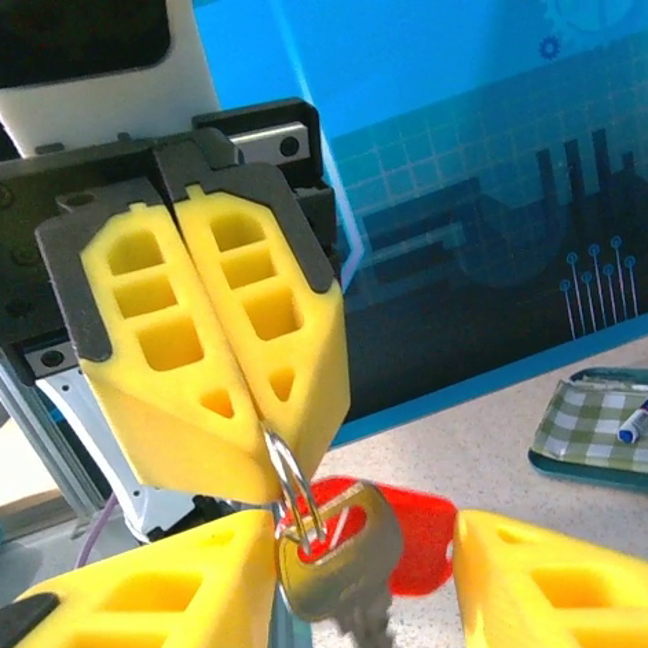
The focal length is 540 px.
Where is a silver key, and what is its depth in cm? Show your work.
Position in the image: (343, 588)
Edges: (278, 569), (391, 571)
Size in the image = √((391 − 278)² + (571 − 569)²) = 113 px
Real size ≈ 1.9 cm
Depth = focal length × real size ÷ size in the image = 540 × 1.9 ÷ 113 = 9.1 cm
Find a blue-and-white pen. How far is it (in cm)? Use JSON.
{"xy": [643, 418], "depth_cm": 60.7}
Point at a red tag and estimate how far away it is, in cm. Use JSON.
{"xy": [425, 515], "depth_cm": 9.8}
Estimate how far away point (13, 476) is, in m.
0.946
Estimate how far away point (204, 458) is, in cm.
9.4
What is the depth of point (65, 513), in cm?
84.3
